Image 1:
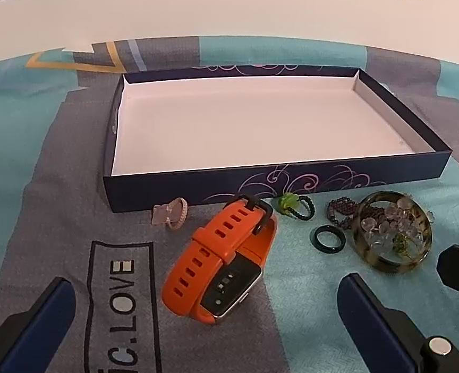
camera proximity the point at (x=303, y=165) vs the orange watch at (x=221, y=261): the orange watch at (x=221, y=261)
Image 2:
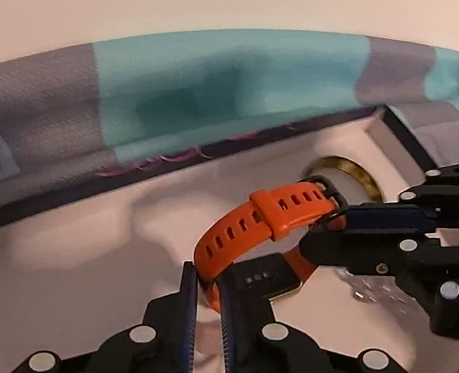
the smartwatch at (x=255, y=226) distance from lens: 11 cm
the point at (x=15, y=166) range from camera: 18 cm
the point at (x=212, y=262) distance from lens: 11 cm
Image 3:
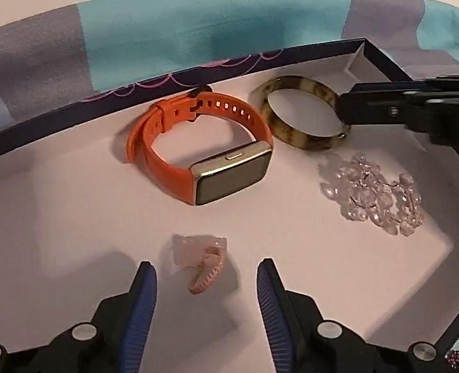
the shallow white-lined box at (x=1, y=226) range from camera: 13 cm
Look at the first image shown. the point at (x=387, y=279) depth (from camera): 19 cm
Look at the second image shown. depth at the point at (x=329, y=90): 30 cm
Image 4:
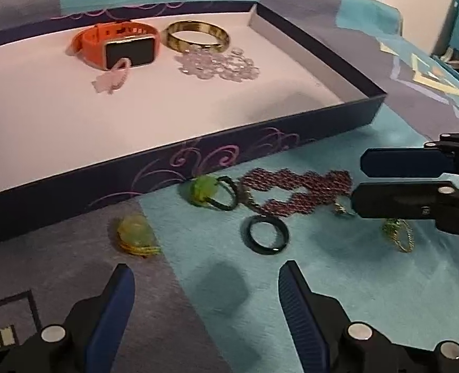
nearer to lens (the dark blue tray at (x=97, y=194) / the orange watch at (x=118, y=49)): the dark blue tray
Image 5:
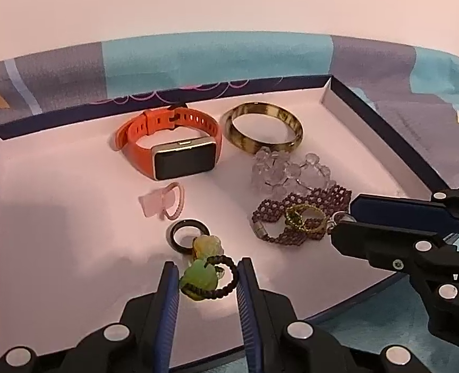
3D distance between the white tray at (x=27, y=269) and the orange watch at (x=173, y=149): 11 cm
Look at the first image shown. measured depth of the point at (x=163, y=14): 38 cm
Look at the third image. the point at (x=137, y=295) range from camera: 9 cm
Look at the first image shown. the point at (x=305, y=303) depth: 17 cm
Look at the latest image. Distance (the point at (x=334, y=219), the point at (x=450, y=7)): 47 cm
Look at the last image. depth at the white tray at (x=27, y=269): 15 cm
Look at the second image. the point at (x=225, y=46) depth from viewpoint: 21 cm
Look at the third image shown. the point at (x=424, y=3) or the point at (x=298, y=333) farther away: the point at (x=424, y=3)
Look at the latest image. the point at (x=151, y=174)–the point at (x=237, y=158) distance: 6 cm
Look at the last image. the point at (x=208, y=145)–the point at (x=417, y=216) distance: 13 cm
